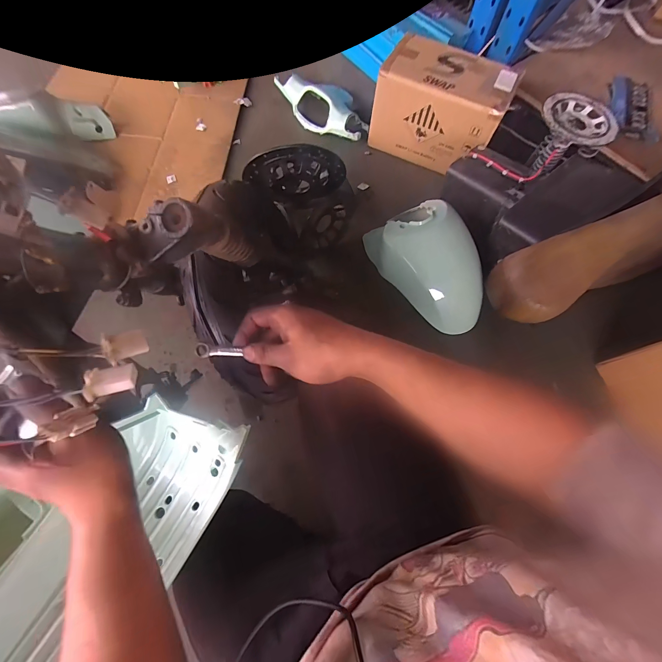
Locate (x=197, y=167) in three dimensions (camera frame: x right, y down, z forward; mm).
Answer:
(-451, -553, 1058)

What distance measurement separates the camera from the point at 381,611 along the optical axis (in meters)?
0.307

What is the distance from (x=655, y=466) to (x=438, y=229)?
2.665 feet

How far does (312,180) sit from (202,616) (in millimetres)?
739

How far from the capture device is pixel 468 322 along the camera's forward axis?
86.6 centimetres

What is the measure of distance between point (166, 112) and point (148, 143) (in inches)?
6.15

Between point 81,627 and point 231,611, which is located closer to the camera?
point 81,627

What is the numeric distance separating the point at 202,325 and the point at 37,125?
114.1cm

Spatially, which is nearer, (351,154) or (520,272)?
(520,272)

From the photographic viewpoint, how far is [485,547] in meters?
0.375

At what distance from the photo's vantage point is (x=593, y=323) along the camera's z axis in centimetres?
70.6

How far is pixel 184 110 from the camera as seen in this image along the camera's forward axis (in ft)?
3.743

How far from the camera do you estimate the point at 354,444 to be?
47.4 centimetres

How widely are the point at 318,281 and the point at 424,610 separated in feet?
2.591

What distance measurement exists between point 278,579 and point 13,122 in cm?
146.4

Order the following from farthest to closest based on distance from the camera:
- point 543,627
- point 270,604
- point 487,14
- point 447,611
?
1. point 487,14
2. point 270,604
3. point 447,611
4. point 543,627

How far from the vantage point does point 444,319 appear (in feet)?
2.760

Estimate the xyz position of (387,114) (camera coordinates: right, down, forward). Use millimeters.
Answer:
(174, -672, 974)

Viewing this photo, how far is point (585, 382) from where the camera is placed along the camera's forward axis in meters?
0.814

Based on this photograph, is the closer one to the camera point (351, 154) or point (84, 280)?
point (84, 280)

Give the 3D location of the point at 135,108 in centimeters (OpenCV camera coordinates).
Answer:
(-71.4, -81.5, 114.6)

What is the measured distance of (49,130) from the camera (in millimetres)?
1006

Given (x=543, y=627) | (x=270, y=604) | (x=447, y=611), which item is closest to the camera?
(x=543, y=627)
